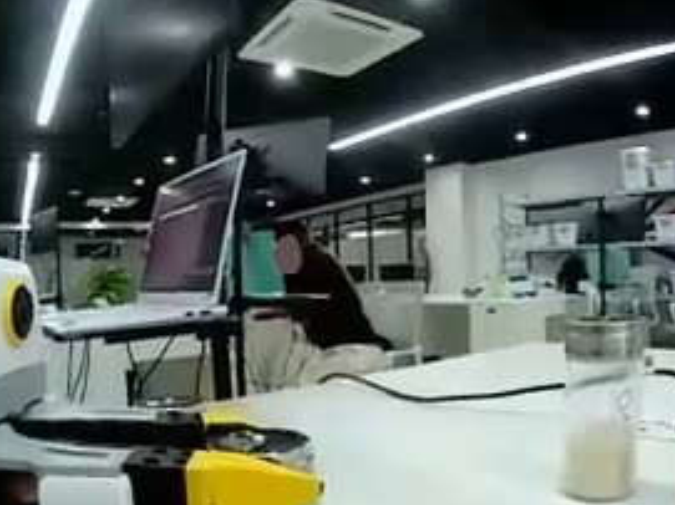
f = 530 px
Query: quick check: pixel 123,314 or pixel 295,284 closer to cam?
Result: Pixel 123,314.
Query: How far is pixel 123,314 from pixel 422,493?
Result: About 0.57 meters.
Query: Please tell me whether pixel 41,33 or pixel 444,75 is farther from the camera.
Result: Pixel 444,75.
